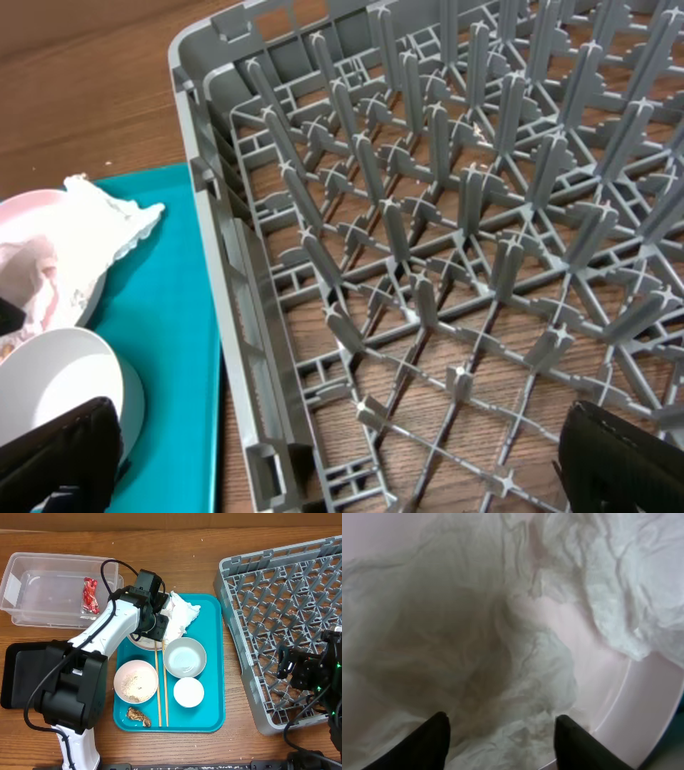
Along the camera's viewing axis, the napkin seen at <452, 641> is 100 millimeters out.
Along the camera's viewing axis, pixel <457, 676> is 103 millimeters out.
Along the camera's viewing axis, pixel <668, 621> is 95 millimeters out.
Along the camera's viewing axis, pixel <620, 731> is 114 millimeters out.
